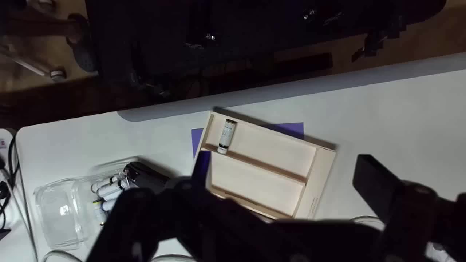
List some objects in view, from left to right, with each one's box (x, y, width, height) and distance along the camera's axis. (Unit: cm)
clear plastic container: [34, 160, 97, 90], 70.5 cm
small white bottle: [94, 201, 13, 25], 68.3 cm
purple paper sheet: [191, 122, 113, 36], 59.2 cm
wooden tray: [197, 112, 138, 107], 60.2 cm
small white bottle: [217, 119, 20, 35], 60.2 cm

